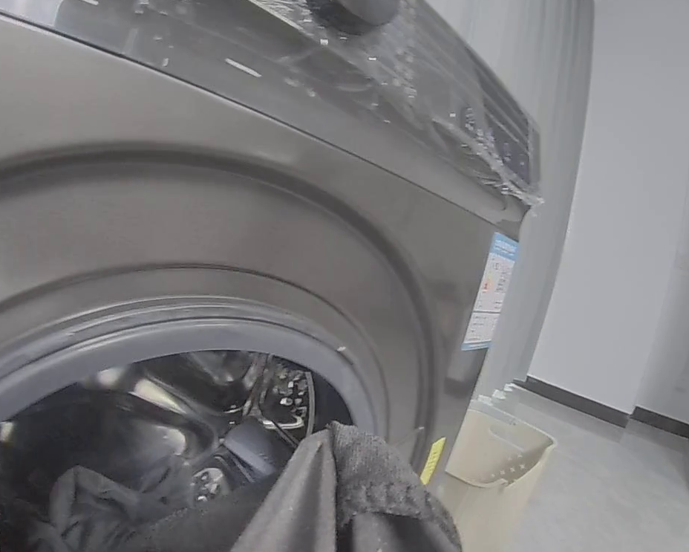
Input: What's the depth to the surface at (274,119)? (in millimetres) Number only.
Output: 157
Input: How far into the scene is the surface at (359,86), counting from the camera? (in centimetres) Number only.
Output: 17.8
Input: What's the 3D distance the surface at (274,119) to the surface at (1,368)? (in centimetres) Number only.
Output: 15.1
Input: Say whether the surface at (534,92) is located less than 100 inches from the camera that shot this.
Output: yes
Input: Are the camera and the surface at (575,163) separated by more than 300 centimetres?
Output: no
